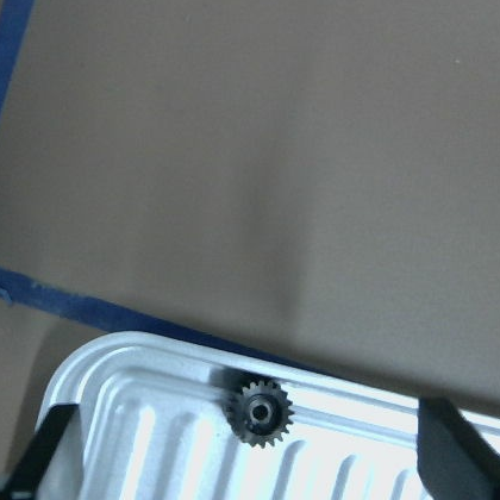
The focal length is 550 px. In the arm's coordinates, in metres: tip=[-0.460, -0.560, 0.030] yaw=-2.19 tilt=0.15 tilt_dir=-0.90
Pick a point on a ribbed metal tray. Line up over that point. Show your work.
Ribbed metal tray: pixel (156, 439)
Spot straight below the gripper: (236, 386)
Offset right in the picture ~ -0.028 m
Offset up in the picture ~ -0.019 m
Picture right, in the arm's axes = (cos(yaw), sin(yaw)) = (cos(-2.19), sin(-2.19)) = (-0.580, -0.814)
Picture up, in the arm's axes = (-sin(yaw), cos(yaw)) = (0.814, -0.580)
Move = offset right * picture right + offset up * picture up = -0.028 * (-0.580, -0.814) + (-0.019) * (0.814, -0.580) = (0.001, 0.034) m
Target = tip + move = (-0.460, -0.560) + (0.001, 0.034) = (-0.459, -0.526) m
Length of the move = sqrt(0.001**2 + 0.034**2) = 0.034 m
Lined up before the move (within 0.02 m)? 0.034 >= 0.02, so no
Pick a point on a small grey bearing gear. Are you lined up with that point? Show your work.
Small grey bearing gear: pixel (258, 411)
Spot straight below the gripper: (236, 386)
Offset right in the picture ~ 0.007 m
Offset up in the picture ~ -0.008 m
Picture right, in the arm's axes = (cos(yaw), sin(yaw)) = (cos(-2.19), sin(-2.19)) = (-0.580, -0.814)
Picture up, in the arm's axes = (-sin(yaw), cos(yaw)) = (0.814, -0.580)
Move = offset right * picture right + offset up * picture up = 0.007 * (-0.580, -0.814) + (-0.008) * (0.814, -0.580) = (-0.011, -0.001) m
Target = tip + move = (-0.460, -0.560) + (-0.011, -0.001) = (-0.471, -0.561) m
Length of the move = sqrt((-0.011)**2 + (-0.001)**2) = 0.011 m
Lined up (within 0.02 m)? 0.011 < 0.02, so yes
